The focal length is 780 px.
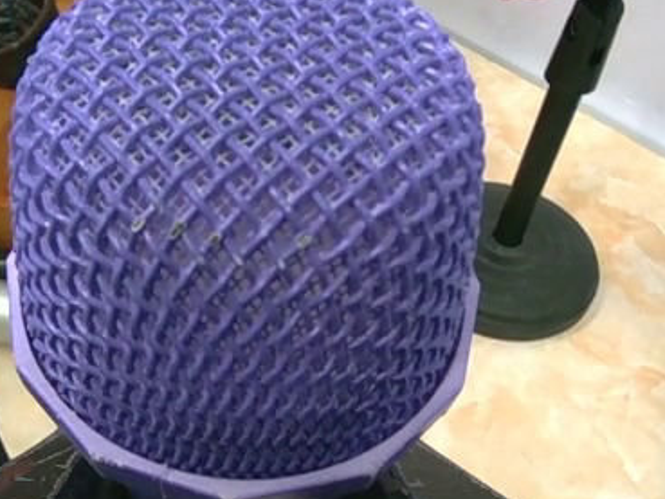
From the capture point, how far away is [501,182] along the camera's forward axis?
1.522ft

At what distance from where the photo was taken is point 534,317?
0.41 m

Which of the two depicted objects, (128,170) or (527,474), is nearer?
(128,170)

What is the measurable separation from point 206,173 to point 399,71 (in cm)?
2.2

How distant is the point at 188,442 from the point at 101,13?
4.3 centimetres

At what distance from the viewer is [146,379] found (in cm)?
7.2

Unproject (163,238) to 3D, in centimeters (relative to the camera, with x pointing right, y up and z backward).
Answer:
(-1.5, 0.1, -6.6)

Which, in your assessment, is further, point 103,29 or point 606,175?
point 606,175

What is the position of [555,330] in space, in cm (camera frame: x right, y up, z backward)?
(11.5, -4.3, -41.6)

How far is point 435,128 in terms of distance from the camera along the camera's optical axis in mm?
73

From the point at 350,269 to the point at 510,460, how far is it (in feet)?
1.06

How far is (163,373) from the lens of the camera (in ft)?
0.24

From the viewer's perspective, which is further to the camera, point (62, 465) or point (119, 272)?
point (62, 465)

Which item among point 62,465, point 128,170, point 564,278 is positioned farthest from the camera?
point 564,278

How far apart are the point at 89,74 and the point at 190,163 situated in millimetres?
13

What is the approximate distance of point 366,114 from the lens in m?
0.07

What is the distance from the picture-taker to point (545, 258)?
0.43 meters

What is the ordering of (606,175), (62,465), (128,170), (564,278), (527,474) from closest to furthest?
(128,170)
(62,465)
(527,474)
(564,278)
(606,175)

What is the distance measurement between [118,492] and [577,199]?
433 mm

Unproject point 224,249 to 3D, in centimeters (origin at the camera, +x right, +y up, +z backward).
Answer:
(-0.9, 0.0, -6.6)

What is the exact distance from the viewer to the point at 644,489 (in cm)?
36.6

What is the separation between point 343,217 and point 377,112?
1.1cm

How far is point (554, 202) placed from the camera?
457 mm
